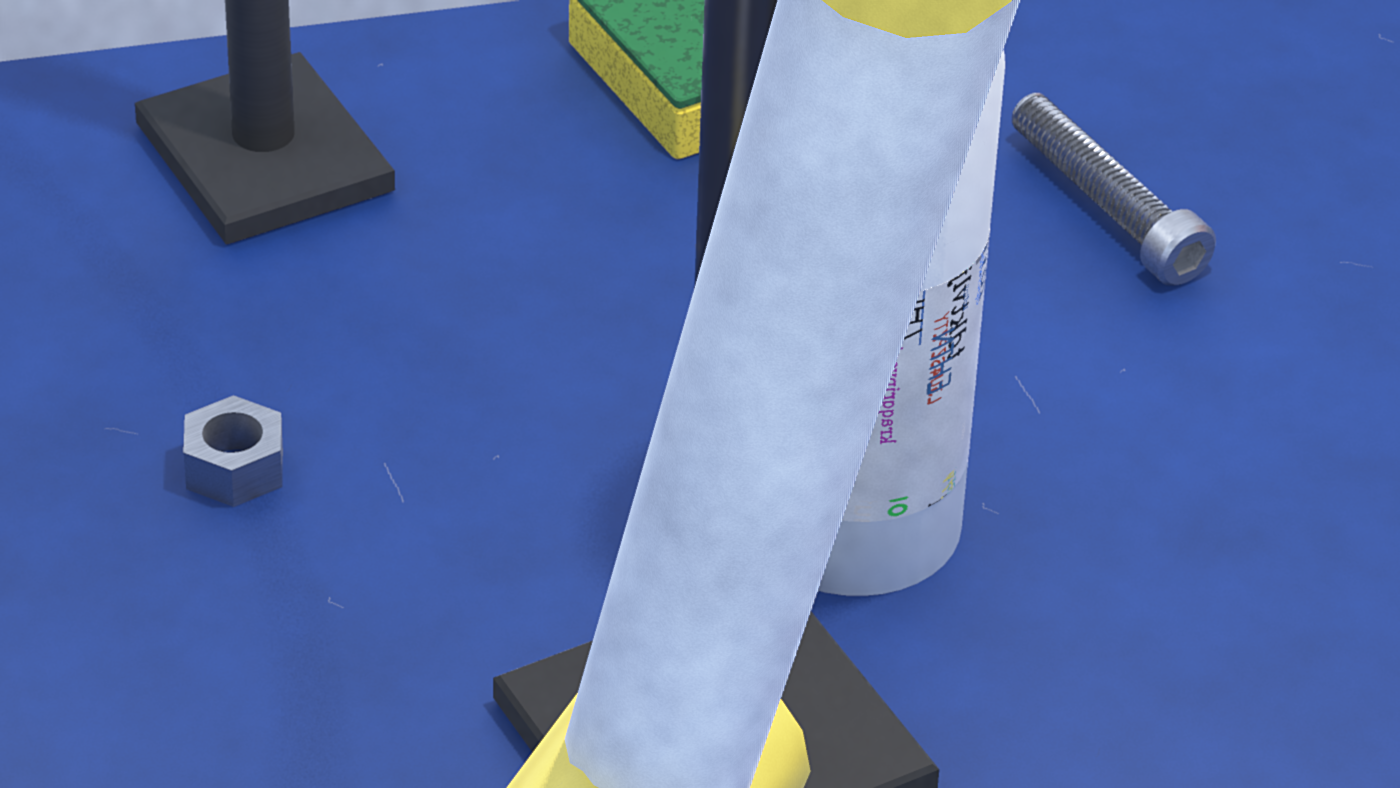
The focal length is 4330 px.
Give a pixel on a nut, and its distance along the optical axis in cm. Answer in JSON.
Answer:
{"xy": [233, 433], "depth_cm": 174.8}

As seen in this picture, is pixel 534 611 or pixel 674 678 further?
pixel 534 611

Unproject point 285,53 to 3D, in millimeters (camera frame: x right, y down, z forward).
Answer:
(-177, -145, 1847)

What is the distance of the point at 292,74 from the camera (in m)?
1.916

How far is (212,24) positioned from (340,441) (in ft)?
2.116

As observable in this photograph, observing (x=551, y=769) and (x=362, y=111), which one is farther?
(x=362, y=111)

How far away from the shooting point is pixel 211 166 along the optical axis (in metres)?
1.866

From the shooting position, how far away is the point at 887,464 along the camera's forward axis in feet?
5.431

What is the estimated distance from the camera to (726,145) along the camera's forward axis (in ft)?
4.687

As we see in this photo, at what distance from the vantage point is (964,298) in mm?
1620

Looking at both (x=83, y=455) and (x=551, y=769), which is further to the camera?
(x=83, y=455)

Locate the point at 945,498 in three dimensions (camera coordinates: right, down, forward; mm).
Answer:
(96, 41, 1688)

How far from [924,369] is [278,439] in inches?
10.77

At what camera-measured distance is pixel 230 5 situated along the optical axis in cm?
182.8

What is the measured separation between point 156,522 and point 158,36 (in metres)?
0.680

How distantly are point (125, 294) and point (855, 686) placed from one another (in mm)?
383

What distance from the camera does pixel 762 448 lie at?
1221 millimetres

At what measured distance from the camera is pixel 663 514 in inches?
49.61
